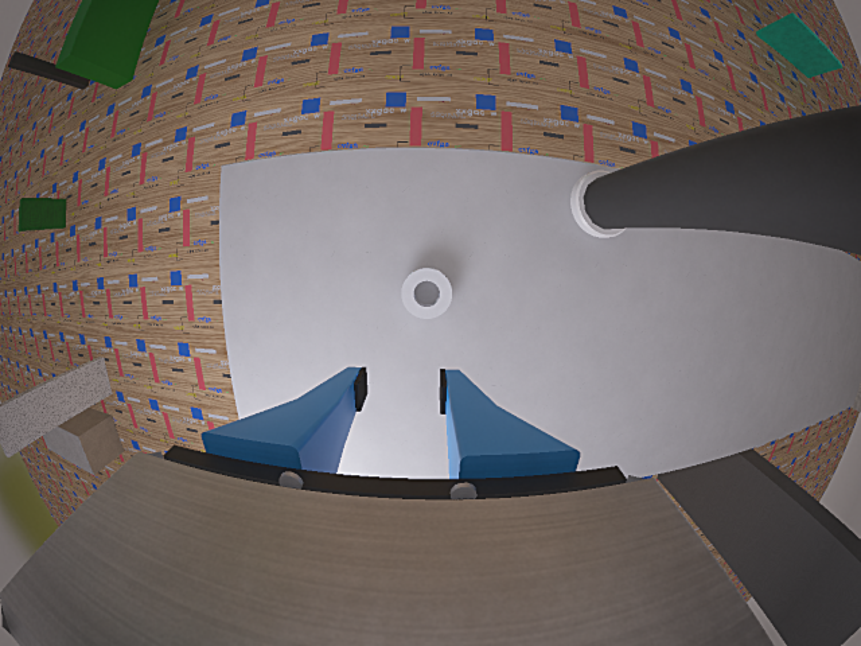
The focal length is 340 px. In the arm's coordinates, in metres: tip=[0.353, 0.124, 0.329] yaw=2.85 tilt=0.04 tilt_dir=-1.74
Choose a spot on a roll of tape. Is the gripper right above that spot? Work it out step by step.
Roll of tape: pixel (427, 308)
Where the gripper would land: (423, 289)
Error right in the picture ≈ 0.006 m
Error up in the picture ≈ -0.022 m
Picture right, in the arm's axes = (cos(yaw), sin(yaw)) = (cos(2.85), sin(2.85)) = (-0.958, 0.287)
Picture up, in the arm's axes = (-sin(yaw), cos(yaw)) = (-0.287, -0.958)
Move = error right × picture right + error up × picture up = 0.006 × (-0.958, 0.287) + (-0.022) × (-0.287, -0.958) = (0.001, 0.023) m
New position = tip + move = (0.353, 0.124) + (0.001, 0.023) = (0.354, 0.147) m
Length of the move = √(0.001² + 0.023²) = 0.023 m
Lined up (within 0.02 m)? 0.023 ≥ 0.02, so no
